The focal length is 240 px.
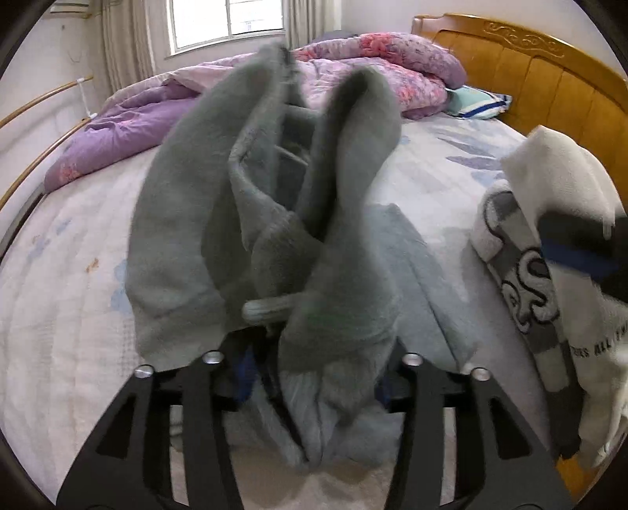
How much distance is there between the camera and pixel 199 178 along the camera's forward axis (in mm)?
130

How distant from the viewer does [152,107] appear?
601 millimetres

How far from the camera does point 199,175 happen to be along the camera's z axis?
130 millimetres

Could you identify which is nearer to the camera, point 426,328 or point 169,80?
point 426,328

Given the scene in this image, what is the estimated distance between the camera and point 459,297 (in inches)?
8.47

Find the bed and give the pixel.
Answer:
[59, 275]

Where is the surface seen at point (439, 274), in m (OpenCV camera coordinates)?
(0.130, 0.015, 0.234)

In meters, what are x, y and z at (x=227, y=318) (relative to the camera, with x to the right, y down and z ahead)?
(-0.050, 0.032, 0.124)

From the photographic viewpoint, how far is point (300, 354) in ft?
0.283

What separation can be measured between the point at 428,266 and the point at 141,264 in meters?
0.260

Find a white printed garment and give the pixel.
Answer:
[555,176]

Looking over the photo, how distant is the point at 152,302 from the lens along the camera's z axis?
0.394 ft

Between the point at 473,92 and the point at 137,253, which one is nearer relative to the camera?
the point at 137,253

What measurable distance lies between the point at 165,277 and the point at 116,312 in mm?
170

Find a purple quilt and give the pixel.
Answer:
(130,130)

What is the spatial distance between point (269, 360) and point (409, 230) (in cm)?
23.7

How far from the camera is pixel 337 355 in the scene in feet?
0.279

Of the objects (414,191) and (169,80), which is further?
(169,80)

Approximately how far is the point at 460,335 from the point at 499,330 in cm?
5.7

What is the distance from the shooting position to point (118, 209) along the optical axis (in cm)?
34.4
